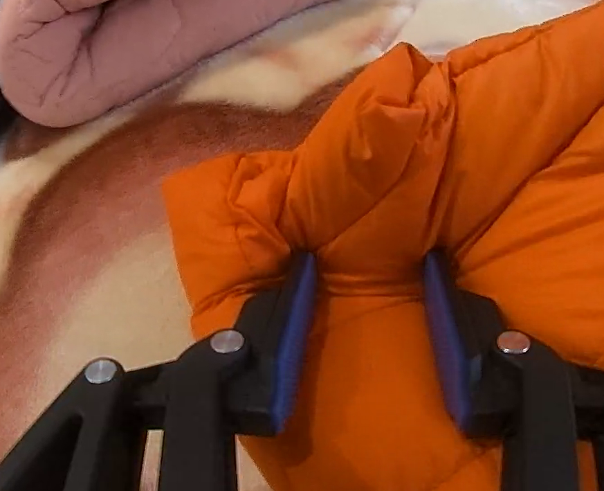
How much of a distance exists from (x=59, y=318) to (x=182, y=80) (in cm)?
12.8

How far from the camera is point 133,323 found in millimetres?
144

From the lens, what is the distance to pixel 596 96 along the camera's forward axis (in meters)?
0.097

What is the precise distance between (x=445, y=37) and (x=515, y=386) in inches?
7.61

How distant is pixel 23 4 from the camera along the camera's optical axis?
0.469 ft

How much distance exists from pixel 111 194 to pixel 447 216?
0.136m

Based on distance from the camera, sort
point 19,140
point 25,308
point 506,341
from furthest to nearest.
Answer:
point 19,140
point 25,308
point 506,341

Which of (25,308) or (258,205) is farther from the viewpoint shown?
(25,308)

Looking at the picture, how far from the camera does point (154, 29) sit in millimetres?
186

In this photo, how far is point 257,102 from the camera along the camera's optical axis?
0.185 metres

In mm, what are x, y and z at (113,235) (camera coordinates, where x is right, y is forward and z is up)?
(-76, 161, 1)

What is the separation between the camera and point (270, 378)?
7.9 cm

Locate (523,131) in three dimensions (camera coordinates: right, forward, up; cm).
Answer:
(6.0, 10.1, 3.0)

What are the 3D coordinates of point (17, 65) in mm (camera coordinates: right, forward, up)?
(-140, 156, 74)

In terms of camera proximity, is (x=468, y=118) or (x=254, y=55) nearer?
(x=468, y=118)

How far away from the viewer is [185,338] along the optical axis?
140 mm

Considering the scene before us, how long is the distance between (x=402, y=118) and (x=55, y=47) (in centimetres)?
16.7

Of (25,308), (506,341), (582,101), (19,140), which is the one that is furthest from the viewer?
(19,140)

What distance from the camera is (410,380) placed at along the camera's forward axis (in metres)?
0.099

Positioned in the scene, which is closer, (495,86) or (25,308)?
(495,86)

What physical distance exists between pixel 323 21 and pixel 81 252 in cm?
17.2

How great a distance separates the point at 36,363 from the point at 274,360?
11.5 centimetres

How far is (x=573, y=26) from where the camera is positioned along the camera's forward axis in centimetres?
9.7
